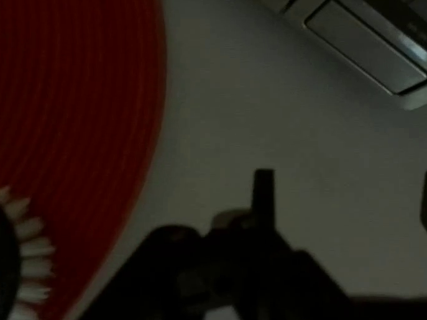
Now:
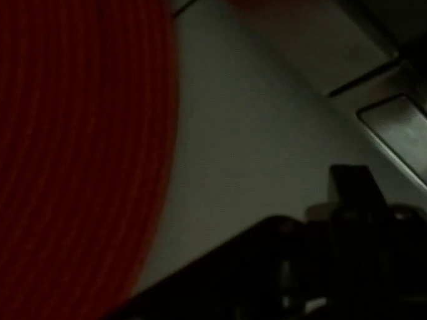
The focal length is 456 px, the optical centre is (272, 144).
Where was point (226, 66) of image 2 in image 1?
[201, 3]
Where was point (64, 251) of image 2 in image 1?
[95, 144]
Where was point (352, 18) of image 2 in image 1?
out of view
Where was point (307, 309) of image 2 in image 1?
moved
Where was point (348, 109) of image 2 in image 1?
[298, 21]
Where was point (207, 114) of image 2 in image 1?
[190, 41]
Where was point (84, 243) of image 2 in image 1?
[108, 139]
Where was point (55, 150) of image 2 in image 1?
[78, 74]
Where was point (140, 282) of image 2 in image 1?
[153, 165]
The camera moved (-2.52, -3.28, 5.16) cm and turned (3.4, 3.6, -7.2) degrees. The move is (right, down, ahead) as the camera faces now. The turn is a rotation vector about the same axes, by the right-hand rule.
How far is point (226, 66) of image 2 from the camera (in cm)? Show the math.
Same point in image 1: (201, 3)
Lens distortion: small
With the camera's turn undone = (201, 3) rotated by (-3.4, -3.6, 7.2) degrees = (189, 21)
Shift in y = 21 - 66 = -45 px
Pixels from centre = 21 - 144 = -123 px
Depth = (focal length · move down - pixels from centre · move ahead) / shift = (456 · (-3.28) - (-123) · 5.16) / (-45) = (-1495.68 - (-634.68)) / (-45) = -861 / (-45) = 19.1 cm
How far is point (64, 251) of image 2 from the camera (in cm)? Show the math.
Same point in image 1: (95, 144)
Lens distortion: small
With the camera's turn undone = (95, 144) rotated by (-3.4, -3.6, 7.2) degrees = (61, 147)
Shift in y = 147 - 251 = -104 px
Pixels from centre = 147 - 144 = 3 px
Depth = (focal length · move down - pixels from centre · move ahead) / shift = (456 · (-3.28) - 3 · 5.16) / (-104) = (-1495.68 - 15.48) / (-104) = -1511.16 / (-104) = 14.5 cm
